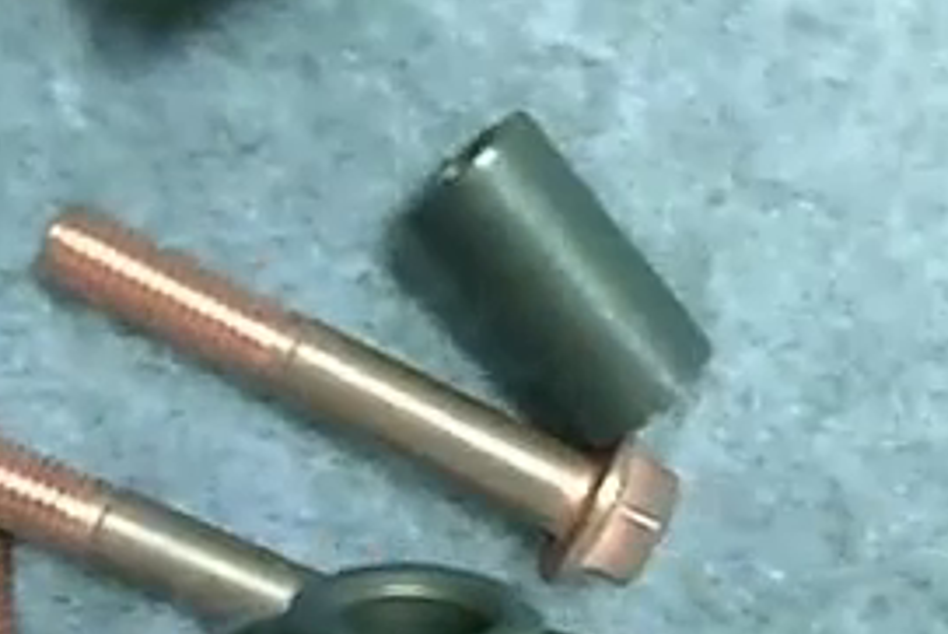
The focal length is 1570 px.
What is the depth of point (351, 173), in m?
0.176
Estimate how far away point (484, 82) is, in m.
0.174
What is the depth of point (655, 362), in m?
0.167
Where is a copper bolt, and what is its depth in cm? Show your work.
Location: (603, 506)
Endpoints: (44, 276), (658, 539)
Span in the image = sqrt((658 - 44)^2 + (539 - 276)^2) = 668 px
Real span ≈ 7.3 cm
Depth = focal length * real span / span in the image = 1570 * 7.3 / 668 = 17.2 cm
